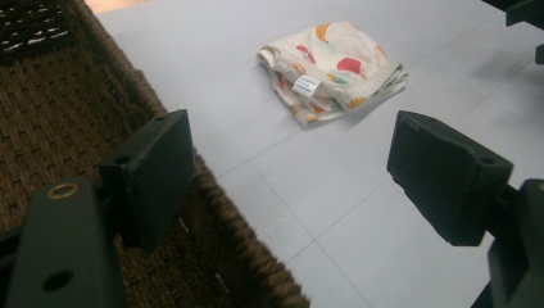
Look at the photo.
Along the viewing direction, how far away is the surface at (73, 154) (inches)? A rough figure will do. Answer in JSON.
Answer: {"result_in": 9}
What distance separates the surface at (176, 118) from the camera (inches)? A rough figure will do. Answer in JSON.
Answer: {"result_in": 4}
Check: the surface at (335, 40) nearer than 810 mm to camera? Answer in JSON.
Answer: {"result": true}
